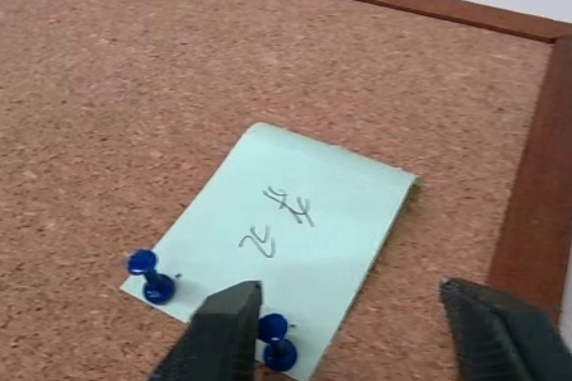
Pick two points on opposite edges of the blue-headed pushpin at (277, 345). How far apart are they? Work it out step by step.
Physical span ≈ 1.3 cm
Opposite edges: (270, 314), (284, 371)
Span in the image = √((284 − 270)² + (371 − 314)²) = 59 px
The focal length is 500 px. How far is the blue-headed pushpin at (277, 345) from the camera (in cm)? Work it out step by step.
Distance from the camera = focal length × physical span / span in the image = 500 × 1.3 / 59 = 11.0 cm
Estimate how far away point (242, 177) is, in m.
0.14
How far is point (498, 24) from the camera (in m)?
0.20
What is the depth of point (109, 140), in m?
0.15
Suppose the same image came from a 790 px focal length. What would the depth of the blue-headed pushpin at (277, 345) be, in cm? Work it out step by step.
Distance from the camera = focal length × physical span / span in the image = 790 × 1.3 / 59 = 17.4 cm
